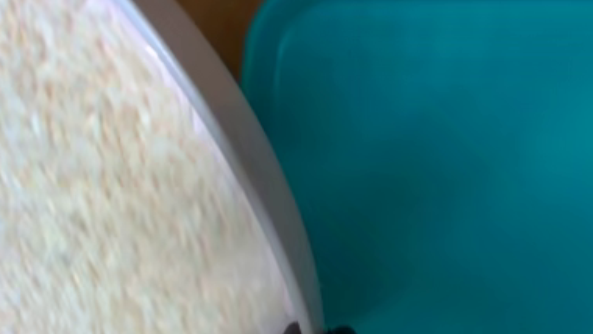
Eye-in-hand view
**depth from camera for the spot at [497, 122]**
25.2 centimetres.

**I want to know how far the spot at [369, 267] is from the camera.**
27.5 centimetres.

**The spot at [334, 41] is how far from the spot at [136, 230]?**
18.9 centimetres.

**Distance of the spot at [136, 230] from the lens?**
12.5 centimetres.

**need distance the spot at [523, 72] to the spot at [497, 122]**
2.8 centimetres.

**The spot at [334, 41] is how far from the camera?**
28.3 centimetres.

